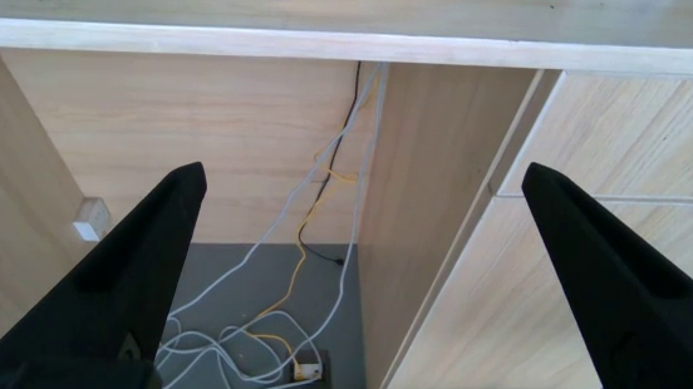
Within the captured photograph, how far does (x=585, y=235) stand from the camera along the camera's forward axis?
0.329 feet

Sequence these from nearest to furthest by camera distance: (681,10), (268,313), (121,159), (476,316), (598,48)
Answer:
(598,48) < (681,10) < (476,316) < (121,159) < (268,313)

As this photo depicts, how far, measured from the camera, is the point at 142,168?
3.409 ft

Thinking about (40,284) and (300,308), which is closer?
(40,284)

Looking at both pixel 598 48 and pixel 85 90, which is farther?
pixel 85 90

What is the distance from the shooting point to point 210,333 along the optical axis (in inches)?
43.97

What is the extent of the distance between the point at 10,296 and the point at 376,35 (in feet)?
3.267

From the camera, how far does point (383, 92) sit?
2.795 ft

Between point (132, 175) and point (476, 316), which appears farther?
point (132, 175)

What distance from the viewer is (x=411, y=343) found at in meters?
0.641

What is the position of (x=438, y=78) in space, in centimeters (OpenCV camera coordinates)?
(11.7, -14.8, 52.8)

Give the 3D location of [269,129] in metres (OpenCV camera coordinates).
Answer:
(-0.183, -0.151, 0.963)

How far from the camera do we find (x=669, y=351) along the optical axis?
0.074 m

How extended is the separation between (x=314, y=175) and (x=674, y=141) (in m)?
0.817

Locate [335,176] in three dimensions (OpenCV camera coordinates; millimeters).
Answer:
(-30, -46, 1074)

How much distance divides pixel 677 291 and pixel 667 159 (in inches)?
13.39

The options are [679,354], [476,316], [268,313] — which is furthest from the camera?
[268,313]

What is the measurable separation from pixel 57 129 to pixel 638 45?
1.092 m

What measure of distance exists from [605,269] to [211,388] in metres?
1.134

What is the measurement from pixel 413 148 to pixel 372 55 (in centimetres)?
40.4

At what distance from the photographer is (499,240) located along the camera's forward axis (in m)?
0.433

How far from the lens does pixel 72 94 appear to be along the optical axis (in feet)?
2.855

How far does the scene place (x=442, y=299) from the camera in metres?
0.532
